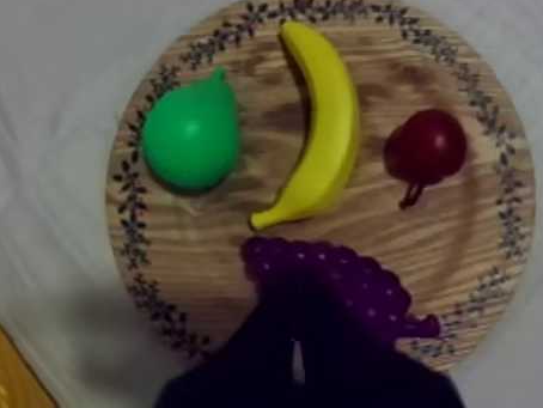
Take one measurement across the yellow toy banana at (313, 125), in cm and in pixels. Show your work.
True span ~ 12.8 cm
Edges: (298, 217), (327, 40)
Span in pixels = sqrt((327 - 298)**2 + (217 - 40)**2) = 179 px
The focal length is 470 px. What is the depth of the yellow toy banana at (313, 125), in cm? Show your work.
Distance = focal length * true span / span in pixels = 470 * 12.8 / 179 = 33.6 cm
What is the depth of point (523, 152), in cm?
33.0
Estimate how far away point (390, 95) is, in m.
0.352
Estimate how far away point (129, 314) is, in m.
0.328
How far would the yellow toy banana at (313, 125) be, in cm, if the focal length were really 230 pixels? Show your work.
Distance = focal length * true span / span in pixels = 230 * 12.8 / 179 = 16.4 cm
